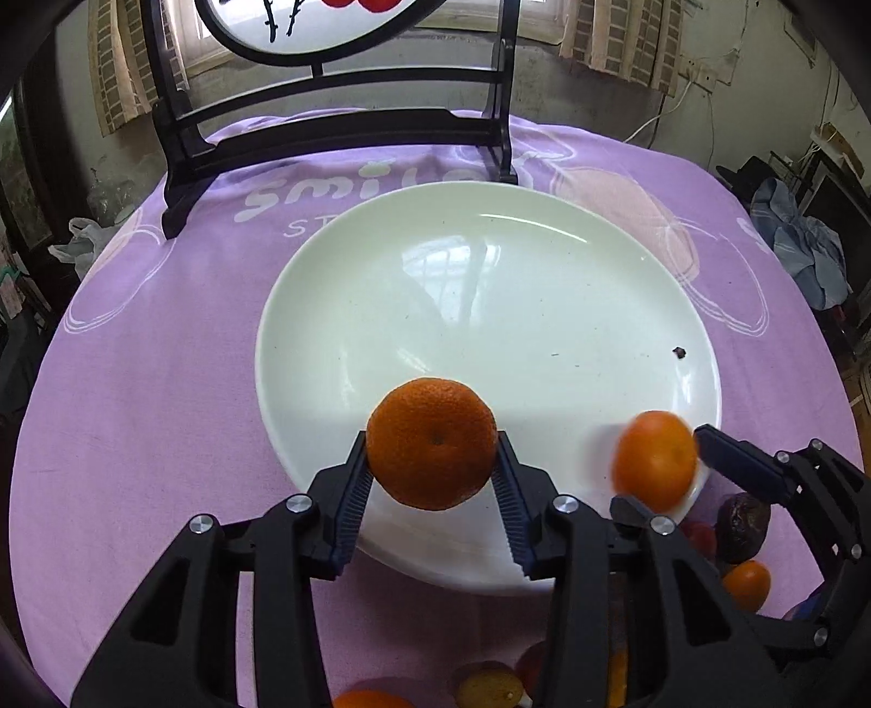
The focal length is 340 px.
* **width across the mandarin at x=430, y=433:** 4.1 cm
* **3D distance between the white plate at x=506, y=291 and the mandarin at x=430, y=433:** 13.2 cm
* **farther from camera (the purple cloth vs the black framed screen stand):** the black framed screen stand
